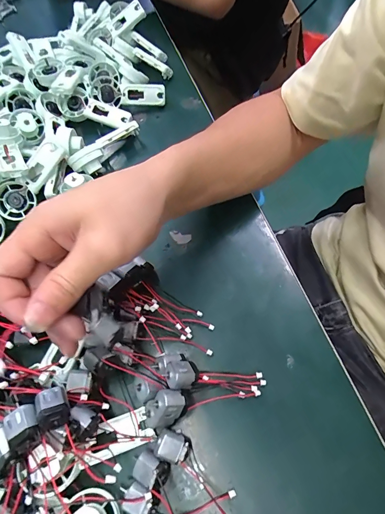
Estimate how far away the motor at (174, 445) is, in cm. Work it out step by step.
Edge pixels: (155, 442), (188, 453)
True size ≈ 2.5 cm
Apparent size = sqrt((188 - 155)^2 + (453 - 442)^2) = 35 px
Focal length ≈ 320 px
Depth = focal length * true size / apparent size = 320 * 2.5 / 35 = 22.9 cm
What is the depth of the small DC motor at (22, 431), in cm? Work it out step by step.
Edge pixels: (21, 405), (20, 452)
True size ≈ 3.0 cm
Apparent size = sqrt((21 - 20)^2 + (452 - 405)^2) = 47 px
Depth = focal length * true size / apparent size = 320 * 3.0 / 47 = 20.4 cm
